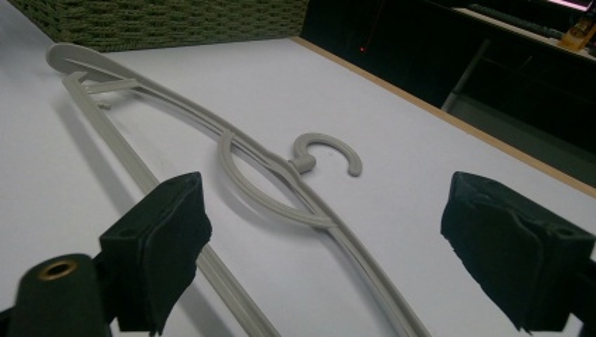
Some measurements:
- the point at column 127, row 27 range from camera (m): 0.334
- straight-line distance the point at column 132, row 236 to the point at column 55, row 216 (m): 0.145
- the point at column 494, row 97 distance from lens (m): 1.486
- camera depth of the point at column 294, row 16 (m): 0.533
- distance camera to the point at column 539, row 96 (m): 1.388
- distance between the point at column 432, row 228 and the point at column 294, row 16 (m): 0.442
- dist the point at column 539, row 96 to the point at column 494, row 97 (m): 0.175
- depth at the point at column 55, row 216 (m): 0.166
